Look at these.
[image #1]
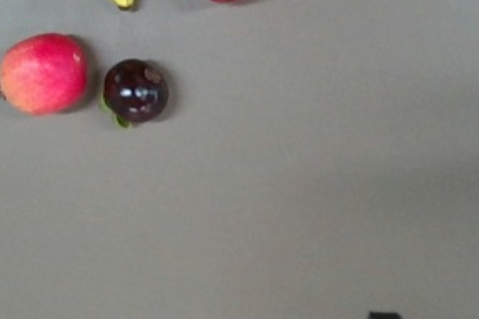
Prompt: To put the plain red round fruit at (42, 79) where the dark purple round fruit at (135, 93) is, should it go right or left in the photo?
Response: Right.

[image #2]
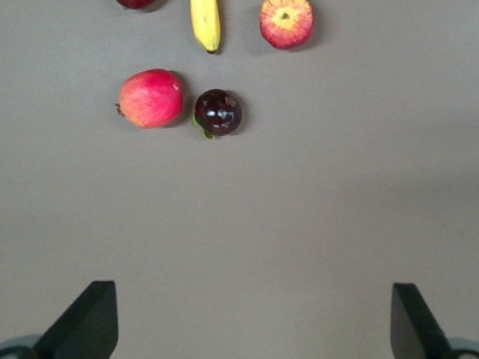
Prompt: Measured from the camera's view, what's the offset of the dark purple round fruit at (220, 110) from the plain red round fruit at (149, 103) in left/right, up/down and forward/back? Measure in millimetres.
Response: 85 millimetres right; 7 millimetres down; 7 millimetres forward.

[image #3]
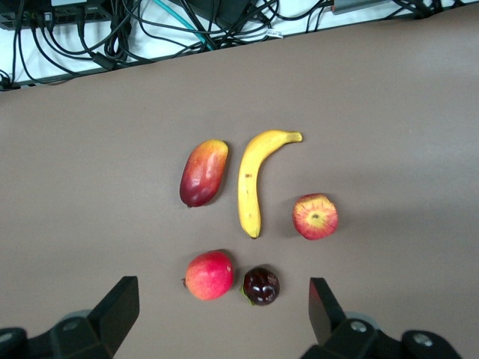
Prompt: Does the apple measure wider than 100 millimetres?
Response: No.

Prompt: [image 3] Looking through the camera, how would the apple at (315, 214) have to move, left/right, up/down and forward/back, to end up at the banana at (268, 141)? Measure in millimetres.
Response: 67 millimetres left; 116 millimetres up; 45 millimetres forward.

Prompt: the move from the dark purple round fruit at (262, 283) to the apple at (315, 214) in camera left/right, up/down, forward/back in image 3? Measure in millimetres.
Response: 78 millimetres right; 112 millimetres up; 25 millimetres back.

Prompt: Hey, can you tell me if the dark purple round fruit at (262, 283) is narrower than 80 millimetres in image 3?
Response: Yes.

